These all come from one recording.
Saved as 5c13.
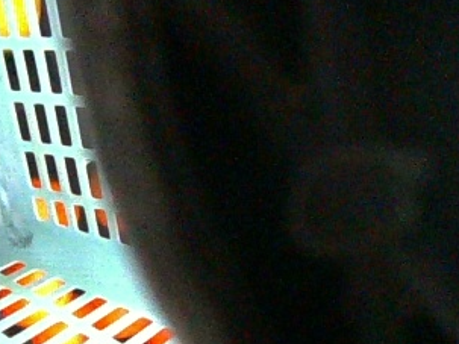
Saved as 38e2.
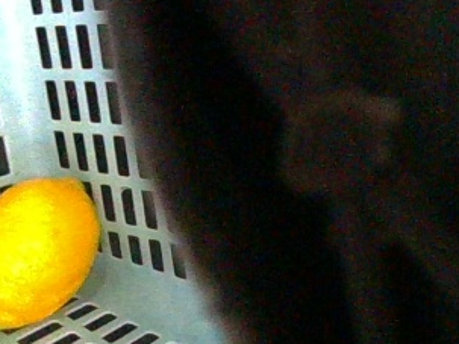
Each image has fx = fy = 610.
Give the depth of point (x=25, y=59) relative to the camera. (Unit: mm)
325 mm
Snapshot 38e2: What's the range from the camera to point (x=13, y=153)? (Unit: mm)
327 mm
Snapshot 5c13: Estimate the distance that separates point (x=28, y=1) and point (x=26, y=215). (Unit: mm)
111 mm
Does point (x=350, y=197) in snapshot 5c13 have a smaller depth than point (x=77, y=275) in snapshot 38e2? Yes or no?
yes
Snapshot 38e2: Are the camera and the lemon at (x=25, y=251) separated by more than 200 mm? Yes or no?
yes
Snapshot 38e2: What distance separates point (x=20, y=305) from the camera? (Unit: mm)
287 mm
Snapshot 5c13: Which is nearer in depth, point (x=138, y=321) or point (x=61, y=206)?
point (x=138, y=321)
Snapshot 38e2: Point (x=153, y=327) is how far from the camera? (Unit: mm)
301 mm
